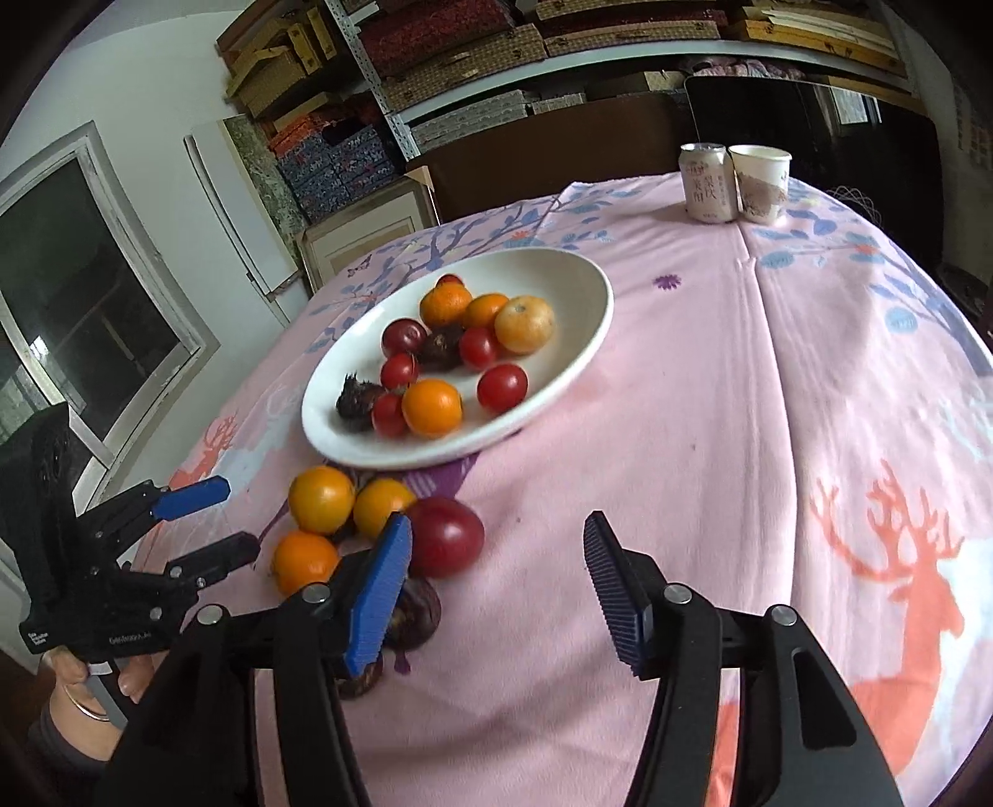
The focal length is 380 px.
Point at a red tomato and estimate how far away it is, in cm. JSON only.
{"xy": [445, 537], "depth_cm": 16.0}
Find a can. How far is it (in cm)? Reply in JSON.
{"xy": [705, 184], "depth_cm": 30.9}
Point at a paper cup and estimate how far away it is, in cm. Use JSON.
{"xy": [761, 184], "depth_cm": 27.0}
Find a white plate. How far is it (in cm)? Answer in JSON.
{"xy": [584, 292], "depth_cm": 27.0}
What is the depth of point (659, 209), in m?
0.40
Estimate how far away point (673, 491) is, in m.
0.17
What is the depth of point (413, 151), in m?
1.05
